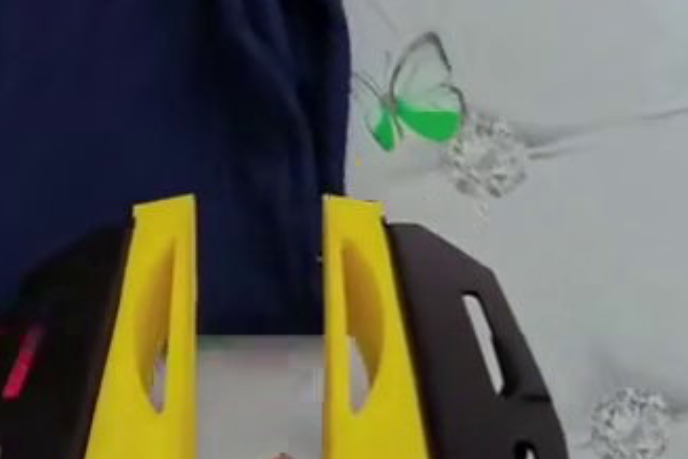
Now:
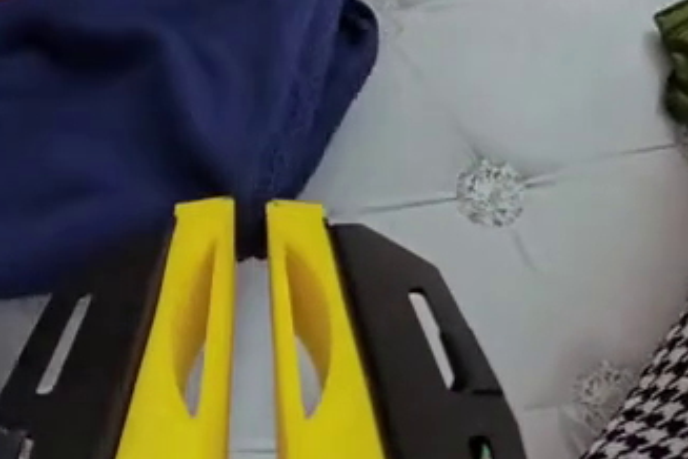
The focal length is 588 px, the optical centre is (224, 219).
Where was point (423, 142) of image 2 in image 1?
out of view
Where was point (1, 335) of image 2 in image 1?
out of view
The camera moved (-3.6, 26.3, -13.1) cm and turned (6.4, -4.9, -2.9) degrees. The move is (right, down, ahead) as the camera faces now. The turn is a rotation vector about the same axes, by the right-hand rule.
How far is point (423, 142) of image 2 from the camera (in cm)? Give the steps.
Same point in image 1: out of view, so can't triangulate
Estimated depth: about 31.4 cm
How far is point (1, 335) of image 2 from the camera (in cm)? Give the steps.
Same point in image 1: out of view, so can't triangulate
Estimated depth: about 39.8 cm
